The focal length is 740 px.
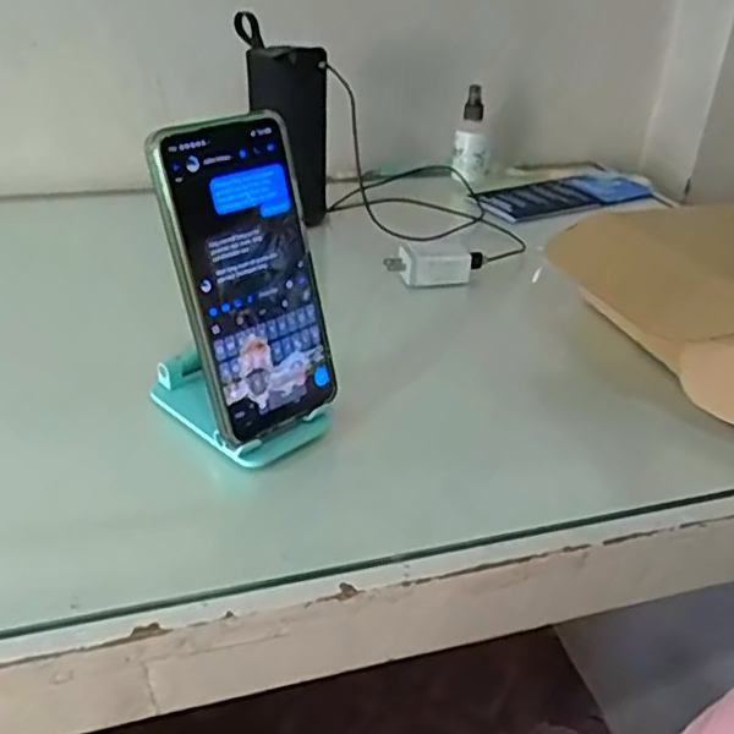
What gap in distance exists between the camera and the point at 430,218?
0.766 metres

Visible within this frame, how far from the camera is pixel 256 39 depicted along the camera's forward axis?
2.373 feet

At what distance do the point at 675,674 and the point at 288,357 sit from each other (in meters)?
0.775

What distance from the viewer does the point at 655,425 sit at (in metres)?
0.491

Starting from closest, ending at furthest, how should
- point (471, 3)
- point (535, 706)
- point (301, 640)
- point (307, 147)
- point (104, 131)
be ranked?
point (301, 640)
point (307, 147)
point (104, 131)
point (471, 3)
point (535, 706)

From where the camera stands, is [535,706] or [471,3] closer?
[471,3]

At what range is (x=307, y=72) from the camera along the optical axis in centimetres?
69.4

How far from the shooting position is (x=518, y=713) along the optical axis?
3.654 ft

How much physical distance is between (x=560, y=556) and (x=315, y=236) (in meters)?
0.497

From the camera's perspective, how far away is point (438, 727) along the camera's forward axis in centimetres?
109.4

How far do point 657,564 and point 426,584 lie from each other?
13.5cm

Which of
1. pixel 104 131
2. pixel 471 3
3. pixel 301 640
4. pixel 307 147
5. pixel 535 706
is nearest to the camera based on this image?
pixel 301 640

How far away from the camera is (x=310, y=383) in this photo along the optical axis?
43.7 cm

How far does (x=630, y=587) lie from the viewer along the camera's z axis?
1.336 feet

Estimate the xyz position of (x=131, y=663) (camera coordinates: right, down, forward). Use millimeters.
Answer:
(-106, 133, 333)

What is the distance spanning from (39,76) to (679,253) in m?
0.669

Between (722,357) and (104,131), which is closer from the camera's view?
(722,357)

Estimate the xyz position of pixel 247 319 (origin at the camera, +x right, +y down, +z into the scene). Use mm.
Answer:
(-65, -25, 402)

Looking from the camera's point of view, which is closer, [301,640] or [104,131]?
[301,640]

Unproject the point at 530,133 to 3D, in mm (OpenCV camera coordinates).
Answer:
(250, -356, 1134)

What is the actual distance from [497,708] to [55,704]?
927 mm

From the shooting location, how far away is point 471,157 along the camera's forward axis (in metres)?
0.873

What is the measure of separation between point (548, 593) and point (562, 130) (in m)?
0.837
